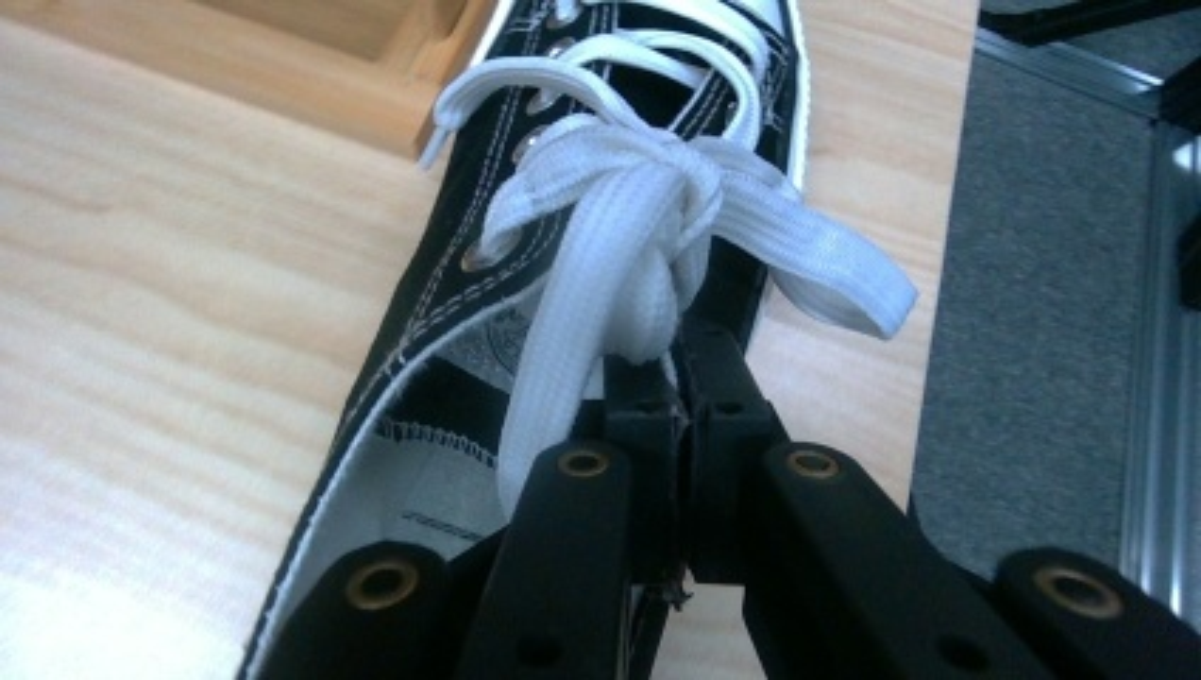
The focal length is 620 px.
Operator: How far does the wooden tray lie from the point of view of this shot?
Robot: 17.2 centimeters.
